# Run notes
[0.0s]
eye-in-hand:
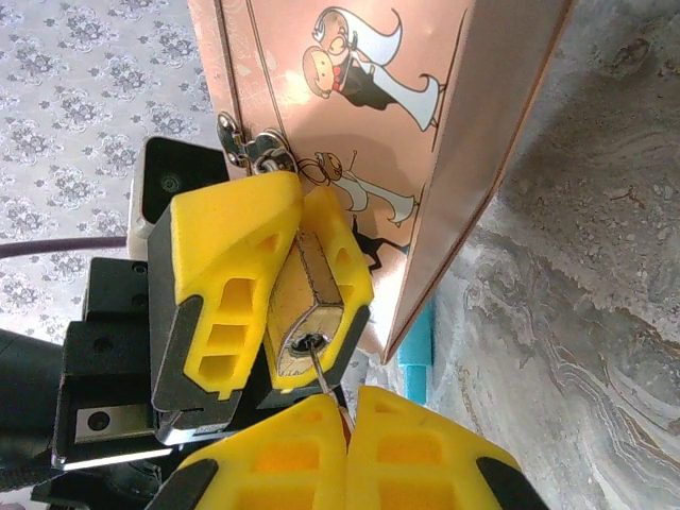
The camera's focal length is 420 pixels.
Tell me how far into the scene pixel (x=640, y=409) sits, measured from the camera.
Close to 6.6 inches.

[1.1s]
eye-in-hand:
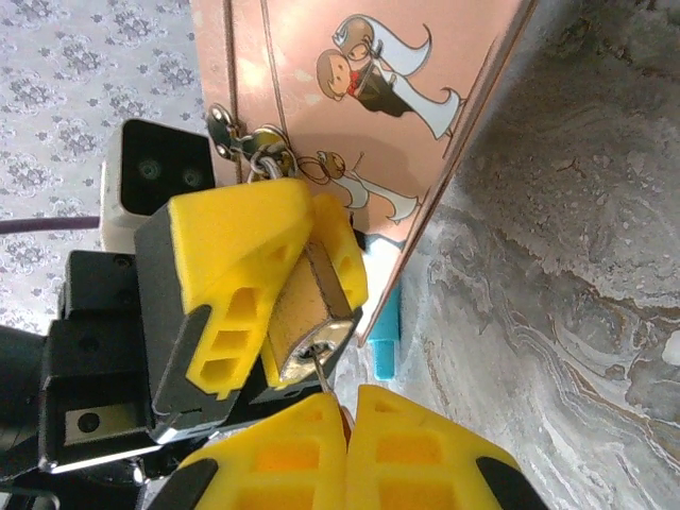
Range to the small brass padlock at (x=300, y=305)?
The camera is 4.1 inches from the small brass padlock at (x=300, y=305).

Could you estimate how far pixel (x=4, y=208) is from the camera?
Depth: 23.6 inches.

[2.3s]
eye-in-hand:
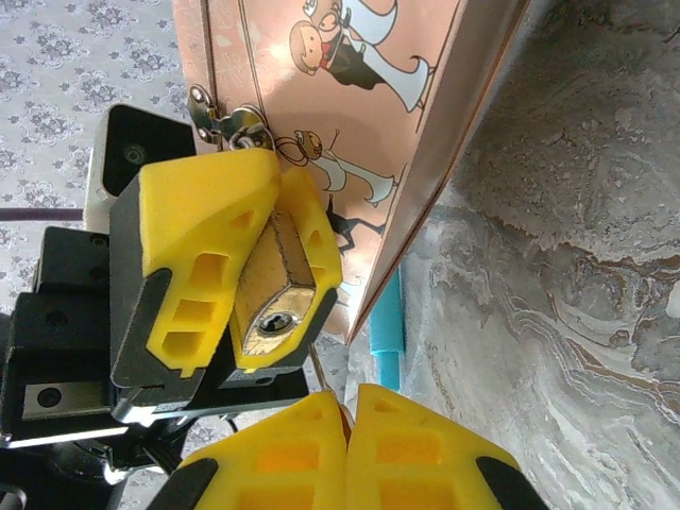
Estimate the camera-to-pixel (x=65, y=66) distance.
About 24.3 inches.

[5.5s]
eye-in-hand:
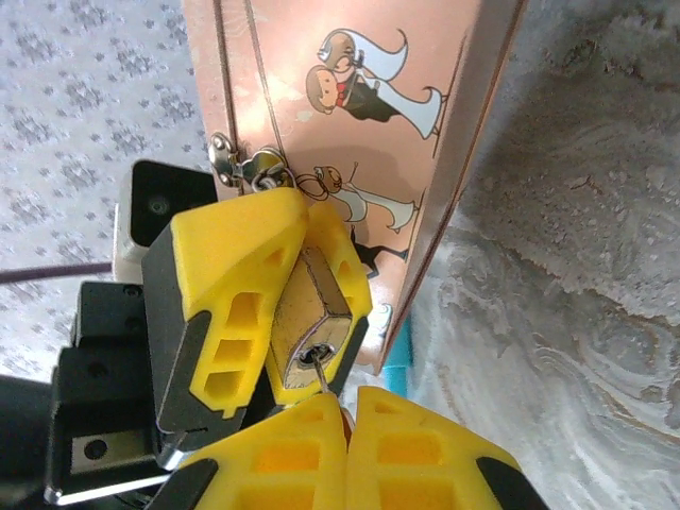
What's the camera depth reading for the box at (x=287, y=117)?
Close to 4.8 inches.

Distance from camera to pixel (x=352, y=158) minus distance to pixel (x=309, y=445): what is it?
My estimate is 1.9 inches.

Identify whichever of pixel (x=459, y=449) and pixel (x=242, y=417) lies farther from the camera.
Pixel (x=242, y=417) is more distant.

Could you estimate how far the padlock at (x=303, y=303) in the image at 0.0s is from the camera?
It's about 3.8 inches away.

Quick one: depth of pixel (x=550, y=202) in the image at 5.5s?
Its depth is about 8.8 inches.

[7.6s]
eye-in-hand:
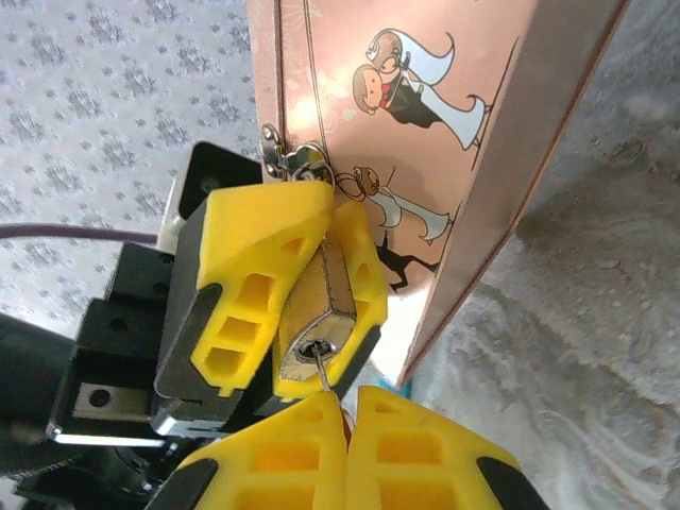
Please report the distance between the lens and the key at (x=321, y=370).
Close to 4.2 inches.

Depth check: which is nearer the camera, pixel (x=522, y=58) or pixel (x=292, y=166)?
Pixel (x=522, y=58) is in front.

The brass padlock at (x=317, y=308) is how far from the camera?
3.9 inches from the camera.

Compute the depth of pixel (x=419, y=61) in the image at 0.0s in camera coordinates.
Maybe 3.6 inches.

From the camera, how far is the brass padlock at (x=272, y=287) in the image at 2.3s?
Depth: 3.8 inches.

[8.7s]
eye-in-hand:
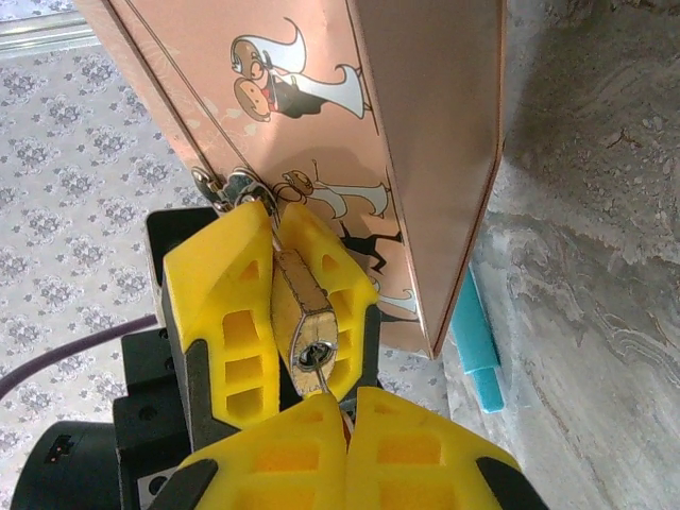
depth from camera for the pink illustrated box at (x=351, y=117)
Estimated at 4.1 inches.

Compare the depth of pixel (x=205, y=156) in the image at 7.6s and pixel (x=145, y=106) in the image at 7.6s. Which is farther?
Pixel (x=145, y=106) in the image at 7.6s is the farther one.

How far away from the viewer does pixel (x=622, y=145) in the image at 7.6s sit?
9.3 inches.

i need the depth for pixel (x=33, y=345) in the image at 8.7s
27.0 inches from the camera.

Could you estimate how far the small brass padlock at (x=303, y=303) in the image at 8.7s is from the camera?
Around 3.8 inches.

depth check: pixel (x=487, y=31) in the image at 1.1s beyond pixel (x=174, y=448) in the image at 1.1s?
no

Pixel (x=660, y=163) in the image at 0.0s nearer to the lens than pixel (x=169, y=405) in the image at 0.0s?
no

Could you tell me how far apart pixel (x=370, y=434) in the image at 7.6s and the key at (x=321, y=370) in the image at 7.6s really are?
Just about 1.4 inches.

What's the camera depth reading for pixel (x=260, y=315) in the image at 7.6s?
Depth: 4.4 inches.

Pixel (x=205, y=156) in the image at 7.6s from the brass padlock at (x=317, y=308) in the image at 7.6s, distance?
Around 4.7 inches, point to point.

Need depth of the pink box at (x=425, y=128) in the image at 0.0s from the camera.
Roughly 4.0 inches from the viewpoint.

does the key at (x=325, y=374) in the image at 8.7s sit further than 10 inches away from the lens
no

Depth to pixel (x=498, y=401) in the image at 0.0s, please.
Around 10.7 inches.

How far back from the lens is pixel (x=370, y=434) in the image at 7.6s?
I'd estimate 2.8 inches.

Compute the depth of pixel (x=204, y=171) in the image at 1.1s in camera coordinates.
Estimated at 7.3 inches.

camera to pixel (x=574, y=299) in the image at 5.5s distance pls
About 8.0 inches from the camera.

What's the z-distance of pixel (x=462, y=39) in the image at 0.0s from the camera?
About 3.3 inches from the camera.

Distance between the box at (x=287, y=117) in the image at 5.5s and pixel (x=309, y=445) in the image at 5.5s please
Straight line: 3.5 inches.

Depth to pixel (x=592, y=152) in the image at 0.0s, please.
Somewhere near 8.4 inches.

